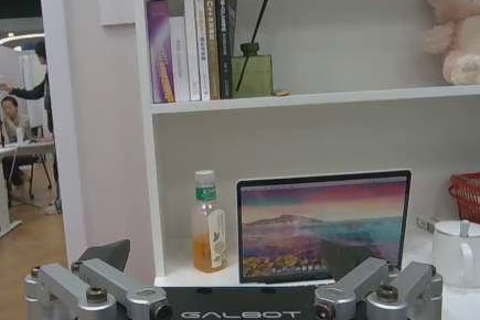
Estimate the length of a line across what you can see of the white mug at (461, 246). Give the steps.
Real size ≈ 11.3 cm
Edges: (461, 221), (461, 287)
Size in pixels = 287 − 221 = 66 px
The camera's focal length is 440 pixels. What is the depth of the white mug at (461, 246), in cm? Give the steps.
Distance = focal length × real size ÷ size in pixels = 440 × 11.3 ÷ 66 = 75.3 cm
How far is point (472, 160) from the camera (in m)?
1.106
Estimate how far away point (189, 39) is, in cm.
86.0
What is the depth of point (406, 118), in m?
1.085
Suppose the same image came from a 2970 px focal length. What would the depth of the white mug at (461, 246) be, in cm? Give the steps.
Distance = focal length × real size ÷ size in pixels = 2970 × 11.3 ÷ 66 = 508.5 cm
